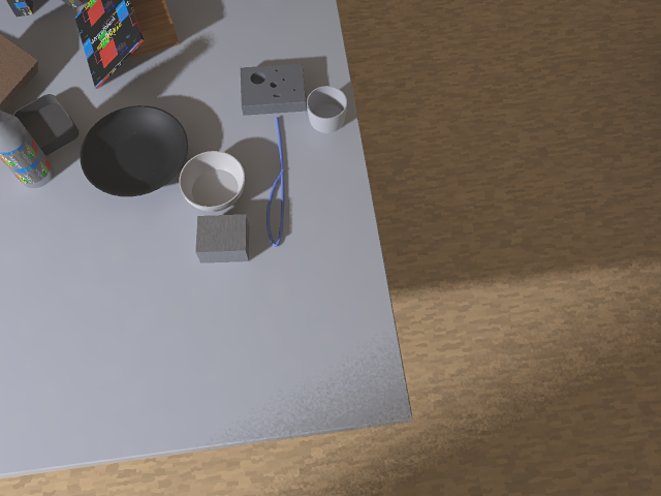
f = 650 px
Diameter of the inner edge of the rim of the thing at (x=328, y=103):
6.2 cm
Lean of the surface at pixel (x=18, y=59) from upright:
62 deg
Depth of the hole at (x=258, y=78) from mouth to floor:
1.7 cm
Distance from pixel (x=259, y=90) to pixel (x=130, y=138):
22.9 cm
